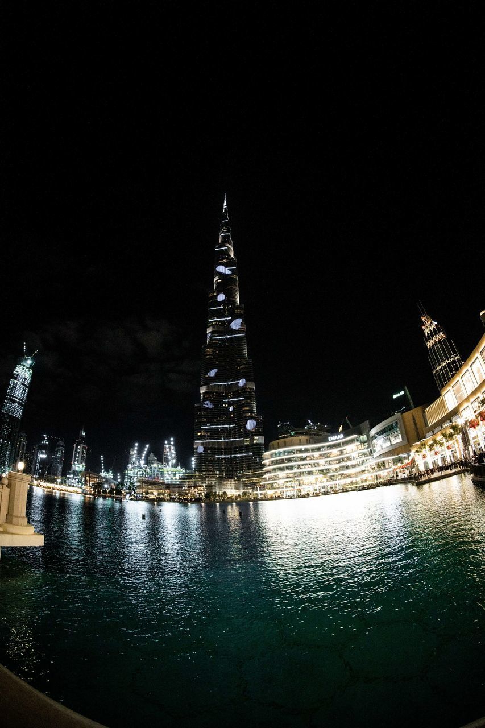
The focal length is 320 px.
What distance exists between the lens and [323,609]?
9.34m

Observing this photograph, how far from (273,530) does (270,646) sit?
21946 millimetres

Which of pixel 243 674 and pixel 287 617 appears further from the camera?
pixel 287 617

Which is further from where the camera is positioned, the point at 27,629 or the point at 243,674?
the point at 27,629

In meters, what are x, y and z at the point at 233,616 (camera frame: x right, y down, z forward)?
(-0.27, 7.60, 9.73)

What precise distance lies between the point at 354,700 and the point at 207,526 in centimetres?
3442

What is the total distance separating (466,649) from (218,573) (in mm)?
10920

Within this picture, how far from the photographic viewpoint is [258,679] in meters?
6.48

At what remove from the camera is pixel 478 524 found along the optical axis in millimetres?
16250

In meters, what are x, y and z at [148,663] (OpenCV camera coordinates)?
(-2.14, 6.77, 7.32)

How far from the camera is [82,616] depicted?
10453 mm

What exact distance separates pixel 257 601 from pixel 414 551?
7.47 metres

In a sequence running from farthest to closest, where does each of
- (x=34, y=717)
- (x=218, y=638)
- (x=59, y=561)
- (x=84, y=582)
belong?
(x=59, y=561)
(x=84, y=582)
(x=218, y=638)
(x=34, y=717)

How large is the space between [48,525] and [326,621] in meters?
38.9

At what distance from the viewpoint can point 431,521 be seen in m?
19.6

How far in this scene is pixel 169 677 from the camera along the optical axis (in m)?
6.74

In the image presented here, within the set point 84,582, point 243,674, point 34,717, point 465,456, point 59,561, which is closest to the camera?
point 34,717

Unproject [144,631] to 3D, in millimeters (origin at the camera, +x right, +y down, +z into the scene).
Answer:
(-2783, 7552, 9156)

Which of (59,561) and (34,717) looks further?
(59,561)

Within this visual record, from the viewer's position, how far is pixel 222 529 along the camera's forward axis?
33.3 meters

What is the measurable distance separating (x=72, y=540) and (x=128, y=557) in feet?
34.9

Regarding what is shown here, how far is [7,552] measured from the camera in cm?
2180

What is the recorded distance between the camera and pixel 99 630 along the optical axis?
30.4ft
